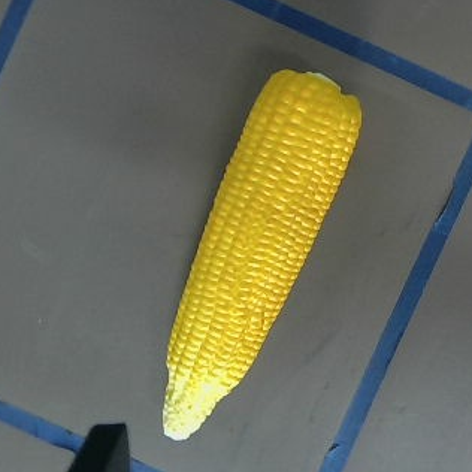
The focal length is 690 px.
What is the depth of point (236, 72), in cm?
34.4
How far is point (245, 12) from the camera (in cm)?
34.2
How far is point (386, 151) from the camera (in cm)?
34.6
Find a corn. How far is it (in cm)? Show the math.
Location: (300, 130)
Edge pixels: (172, 438), (324, 77)
Apparent size = √((324 − 172)² + (438 − 77)²) = 392 px
Actual size ≈ 18.3 cm
Distance from the camera = focal length × actual size ÷ apparent size = 690 × 18.3 ÷ 392 = 32.2 cm
